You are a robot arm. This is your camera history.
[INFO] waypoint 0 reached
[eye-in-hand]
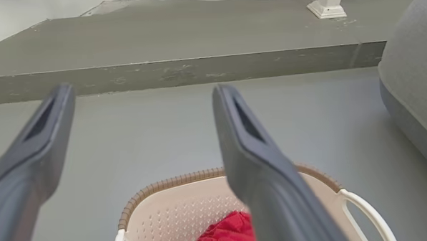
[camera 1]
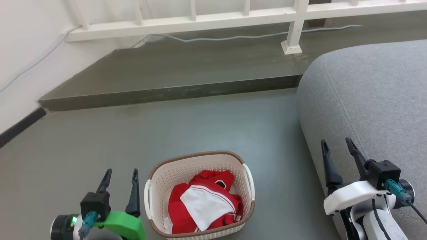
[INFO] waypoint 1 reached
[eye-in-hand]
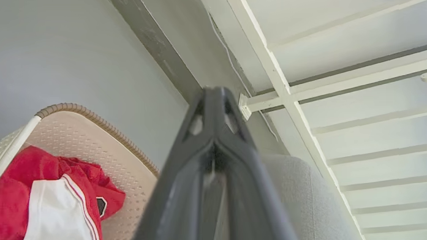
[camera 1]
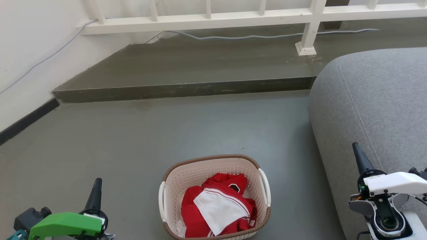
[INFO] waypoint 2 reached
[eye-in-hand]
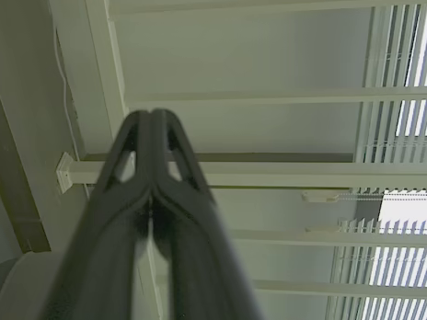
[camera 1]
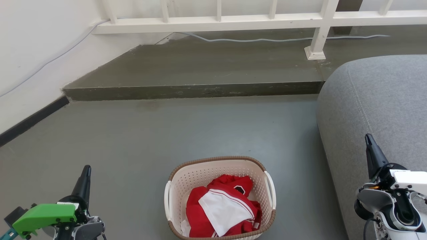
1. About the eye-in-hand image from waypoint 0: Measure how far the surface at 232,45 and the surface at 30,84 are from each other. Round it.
approx. 0.47 m
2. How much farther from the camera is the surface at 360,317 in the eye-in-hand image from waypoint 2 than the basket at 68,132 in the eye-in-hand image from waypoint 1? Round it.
0.94 m
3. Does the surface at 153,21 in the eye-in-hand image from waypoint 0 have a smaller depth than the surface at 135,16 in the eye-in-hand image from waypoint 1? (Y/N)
N
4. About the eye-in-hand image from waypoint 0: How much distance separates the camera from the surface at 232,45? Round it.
approx. 0.84 m
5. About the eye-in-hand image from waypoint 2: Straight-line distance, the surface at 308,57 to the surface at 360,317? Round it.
approx. 0.77 m
